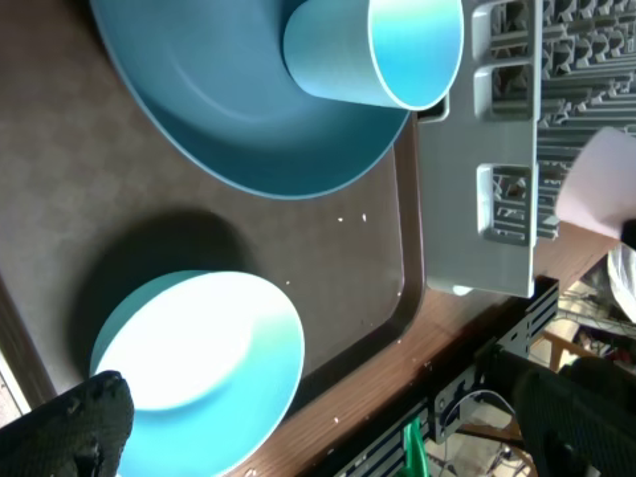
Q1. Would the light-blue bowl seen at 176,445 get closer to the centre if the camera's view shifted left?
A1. yes

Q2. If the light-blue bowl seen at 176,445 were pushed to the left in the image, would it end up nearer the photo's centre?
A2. no

